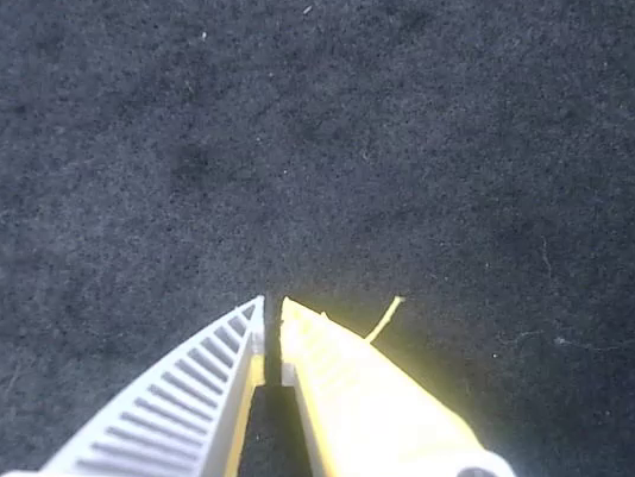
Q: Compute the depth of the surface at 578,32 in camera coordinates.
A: 15.1cm.
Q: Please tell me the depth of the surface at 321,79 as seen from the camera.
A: 15.2cm.
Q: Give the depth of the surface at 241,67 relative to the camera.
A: 15.2cm.
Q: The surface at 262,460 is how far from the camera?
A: 13.9cm.
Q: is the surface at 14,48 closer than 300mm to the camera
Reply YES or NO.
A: YES.
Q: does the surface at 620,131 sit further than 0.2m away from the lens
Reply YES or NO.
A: NO.
